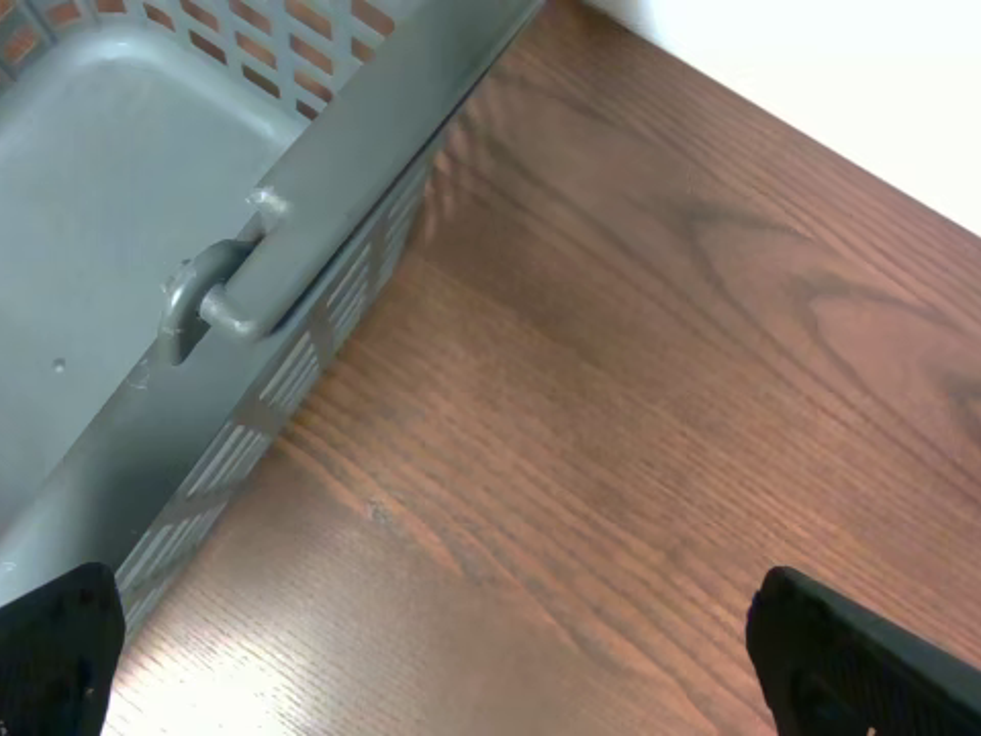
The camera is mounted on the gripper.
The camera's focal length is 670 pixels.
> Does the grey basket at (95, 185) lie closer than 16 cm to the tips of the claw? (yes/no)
no
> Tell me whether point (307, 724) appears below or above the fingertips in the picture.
below
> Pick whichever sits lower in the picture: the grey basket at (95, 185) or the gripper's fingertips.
the gripper's fingertips
